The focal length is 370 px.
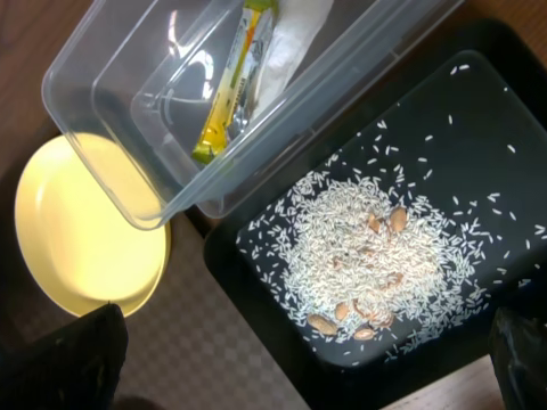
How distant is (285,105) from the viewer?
0.218 m

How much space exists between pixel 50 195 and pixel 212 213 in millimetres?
191

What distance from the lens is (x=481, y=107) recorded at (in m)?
0.249

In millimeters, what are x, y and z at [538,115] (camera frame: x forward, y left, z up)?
(236, -181, 61)

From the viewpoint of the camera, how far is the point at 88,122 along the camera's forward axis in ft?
0.896

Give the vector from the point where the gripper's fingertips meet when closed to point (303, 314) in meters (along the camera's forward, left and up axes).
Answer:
(0.228, -0.019, -0.062)

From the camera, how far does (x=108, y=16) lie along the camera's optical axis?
0.242 m

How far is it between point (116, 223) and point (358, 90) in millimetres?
264

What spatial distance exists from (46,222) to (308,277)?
0.290 m

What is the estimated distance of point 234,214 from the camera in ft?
1.087

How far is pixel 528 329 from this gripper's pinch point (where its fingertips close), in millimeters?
53

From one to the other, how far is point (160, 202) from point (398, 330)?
0.700 feet

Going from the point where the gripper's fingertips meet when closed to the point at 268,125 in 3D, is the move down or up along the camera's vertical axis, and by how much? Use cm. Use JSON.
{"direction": "up", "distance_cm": 8.3}

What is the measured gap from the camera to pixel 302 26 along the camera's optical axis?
266 millimetres

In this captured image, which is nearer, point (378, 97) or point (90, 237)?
point (378, 97)

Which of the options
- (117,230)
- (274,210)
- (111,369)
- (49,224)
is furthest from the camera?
(49,224)

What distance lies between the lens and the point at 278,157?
12.15 inches

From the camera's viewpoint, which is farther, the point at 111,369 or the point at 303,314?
the point at 303,314

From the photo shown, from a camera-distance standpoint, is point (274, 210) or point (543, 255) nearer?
point (543, 255)

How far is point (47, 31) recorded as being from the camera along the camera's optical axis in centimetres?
38.3

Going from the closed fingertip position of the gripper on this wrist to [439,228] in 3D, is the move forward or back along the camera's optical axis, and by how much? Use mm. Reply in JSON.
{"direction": "forward", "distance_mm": 176}

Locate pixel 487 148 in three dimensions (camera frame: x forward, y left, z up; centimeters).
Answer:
(25.2, -15.3, 4.0)

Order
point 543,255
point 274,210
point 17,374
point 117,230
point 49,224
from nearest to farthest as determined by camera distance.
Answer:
1. point 17,374
2. point 543,255
3. point 274,210
4. point 117,230
5. point 49,224

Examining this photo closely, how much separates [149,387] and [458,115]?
39.3 cm

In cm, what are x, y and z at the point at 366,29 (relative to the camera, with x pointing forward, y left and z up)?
(20.8, -5.4, 10.2)

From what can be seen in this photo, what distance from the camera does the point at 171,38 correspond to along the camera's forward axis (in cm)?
30.5

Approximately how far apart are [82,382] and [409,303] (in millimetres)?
258
